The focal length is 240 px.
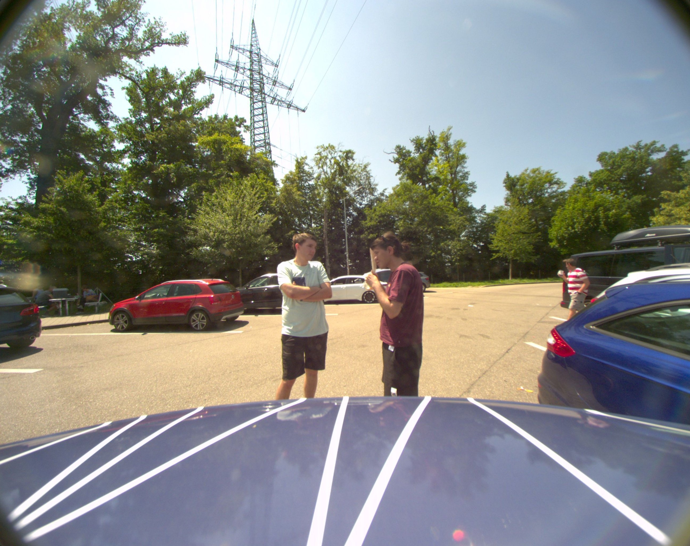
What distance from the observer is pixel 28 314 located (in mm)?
5478

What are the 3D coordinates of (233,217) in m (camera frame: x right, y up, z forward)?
(-7.60, 3.91, 16.26)

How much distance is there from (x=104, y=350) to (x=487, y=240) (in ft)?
125

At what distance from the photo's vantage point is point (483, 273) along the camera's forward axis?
35101mm

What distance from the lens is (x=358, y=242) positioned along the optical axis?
91.8 feet

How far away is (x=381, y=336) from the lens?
5.42 feet

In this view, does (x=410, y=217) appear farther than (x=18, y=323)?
Yes

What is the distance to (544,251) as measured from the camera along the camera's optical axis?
38.4 meters

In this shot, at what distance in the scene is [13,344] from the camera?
16.7ft

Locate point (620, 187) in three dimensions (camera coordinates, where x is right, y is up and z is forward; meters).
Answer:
(51.49, 16.51, 45.56)

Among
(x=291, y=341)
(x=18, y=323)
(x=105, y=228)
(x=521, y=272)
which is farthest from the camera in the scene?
(x=521, y=272)

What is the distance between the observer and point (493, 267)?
34.8 m

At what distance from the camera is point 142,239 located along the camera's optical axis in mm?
21397

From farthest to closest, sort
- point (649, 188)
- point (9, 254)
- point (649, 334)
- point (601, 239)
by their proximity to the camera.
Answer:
point (649, 188)
point (601, 239)
point (9, 254)
point (649, 334)

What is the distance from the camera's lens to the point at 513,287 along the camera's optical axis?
20.6 m

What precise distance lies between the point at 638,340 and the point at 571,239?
1274 inches

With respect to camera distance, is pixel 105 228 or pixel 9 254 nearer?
pixel 105 228

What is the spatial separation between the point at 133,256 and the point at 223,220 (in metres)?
8.15

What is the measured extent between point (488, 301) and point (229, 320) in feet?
39.2

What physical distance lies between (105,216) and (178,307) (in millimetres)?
10160

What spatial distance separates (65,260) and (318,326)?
16.1 meters

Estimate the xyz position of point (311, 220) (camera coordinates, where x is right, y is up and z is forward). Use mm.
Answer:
(-4266, 6733, 29576)

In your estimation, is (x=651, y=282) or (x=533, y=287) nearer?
(x=651, y=282)
